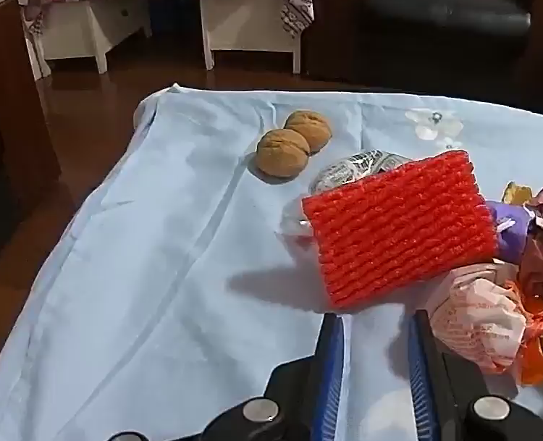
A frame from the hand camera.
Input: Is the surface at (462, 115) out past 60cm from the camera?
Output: no
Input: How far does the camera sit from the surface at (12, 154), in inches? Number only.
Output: 38.2
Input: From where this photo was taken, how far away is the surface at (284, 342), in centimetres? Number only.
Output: 22.4
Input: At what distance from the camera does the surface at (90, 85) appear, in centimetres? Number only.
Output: 172.2
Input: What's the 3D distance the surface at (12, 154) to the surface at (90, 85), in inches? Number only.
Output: 33.8
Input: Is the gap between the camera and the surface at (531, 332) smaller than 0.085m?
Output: no
